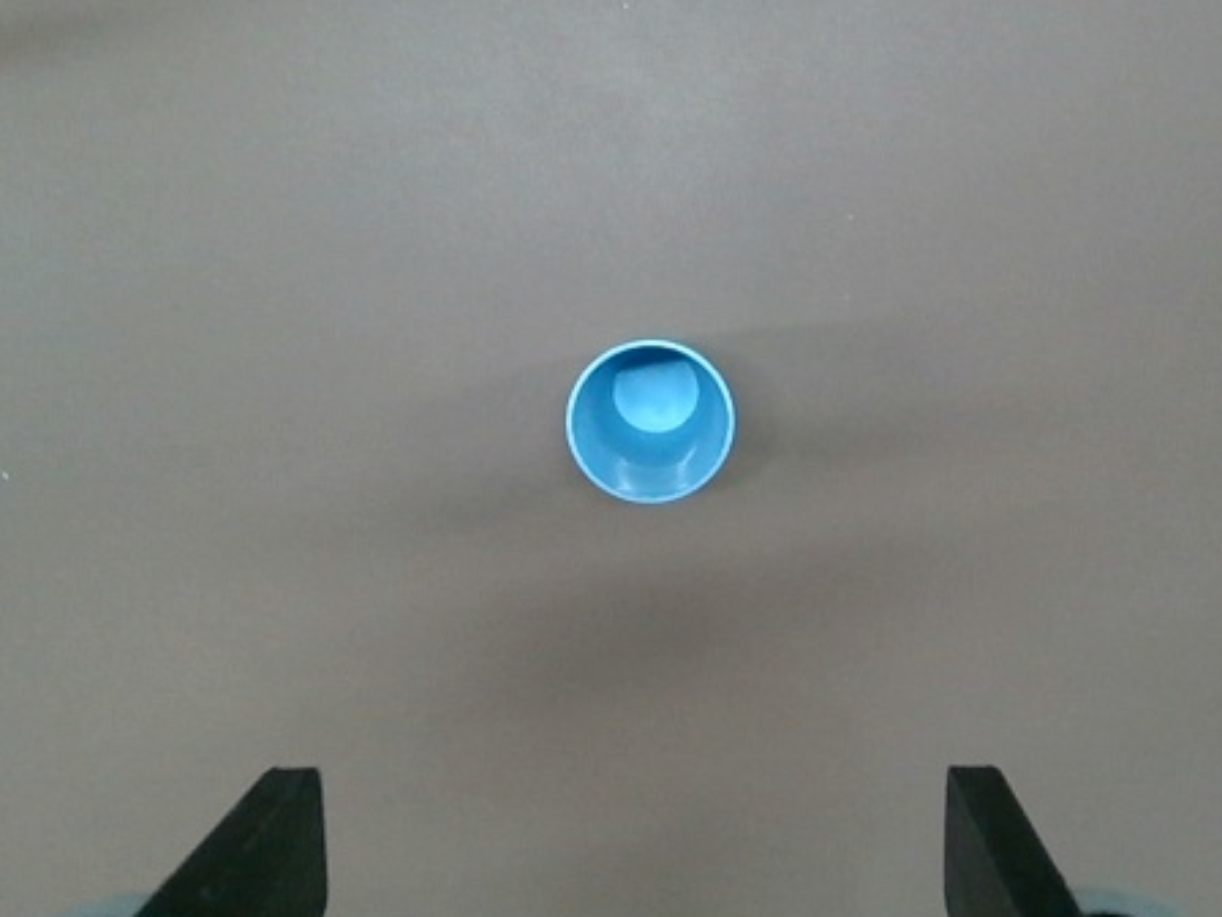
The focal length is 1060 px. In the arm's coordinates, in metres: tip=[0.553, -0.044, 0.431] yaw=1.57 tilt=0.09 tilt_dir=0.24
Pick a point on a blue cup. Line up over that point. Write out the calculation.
Blue cup: pixel (651, 420)
Going straight down, the gripper lands at: (670, 374)
Error right in the image: about -0.011 m
Error up in the image: about -0.026 m
Image right, in the arm's axes = (cos(yaw), sin(yaw)) = (cos(1.57), sin(1.57)) = (0.001, 1.000)
Image up, in the arm's axes = (-sin(yaw), cos(yaw)) = (-1.000, 0.001)
Move = error right * image right + error up * image up = -0.011 * (0.001, 1.000) + (-0.026) * (-1.000, 0.001) = (0.026, -0.011) m
New position = tip + move = (0.553, -0.044) + (0.026, -0.011) = (0.579, -0.055) m
Length of the move = sqrt(0.026^2 + (-0.011)^2) = 0.028 m
Lined up before moving (within 0.02 m)? 0.028 >= 0.02, so no
